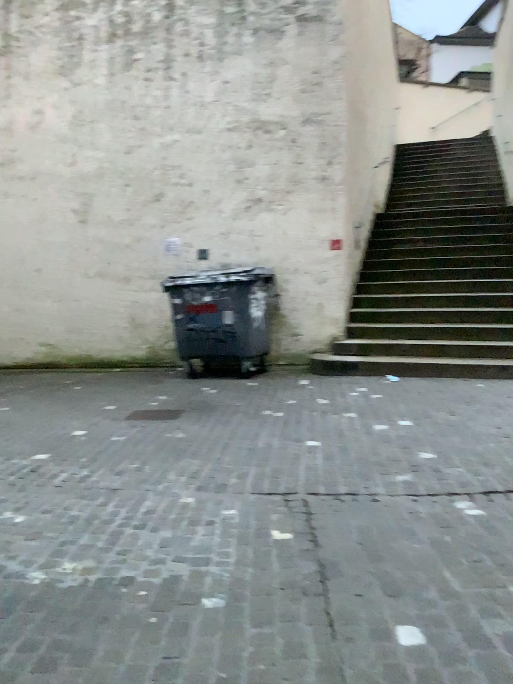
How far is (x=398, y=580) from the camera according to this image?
242cm

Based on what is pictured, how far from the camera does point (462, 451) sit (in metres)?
4.11

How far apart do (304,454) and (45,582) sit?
85.1 inches

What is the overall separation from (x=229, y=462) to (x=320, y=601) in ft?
6.36

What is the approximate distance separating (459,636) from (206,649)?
894 mm

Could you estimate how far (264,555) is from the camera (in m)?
2.69

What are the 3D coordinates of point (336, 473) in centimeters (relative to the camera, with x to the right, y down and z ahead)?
(55, 93, 383)

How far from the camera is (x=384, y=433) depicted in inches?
180

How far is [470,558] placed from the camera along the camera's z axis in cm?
262

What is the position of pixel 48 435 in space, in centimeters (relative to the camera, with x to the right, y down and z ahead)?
(-181, 88, 497)

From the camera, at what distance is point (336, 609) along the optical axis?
2.20 meters

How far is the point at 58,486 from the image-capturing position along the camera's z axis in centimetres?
379

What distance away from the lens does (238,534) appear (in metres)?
2.95

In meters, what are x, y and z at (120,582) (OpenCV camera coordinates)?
(-0.59, 1.08, 2.49)

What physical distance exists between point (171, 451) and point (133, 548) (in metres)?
1.61

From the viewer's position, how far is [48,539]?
9.73 feet
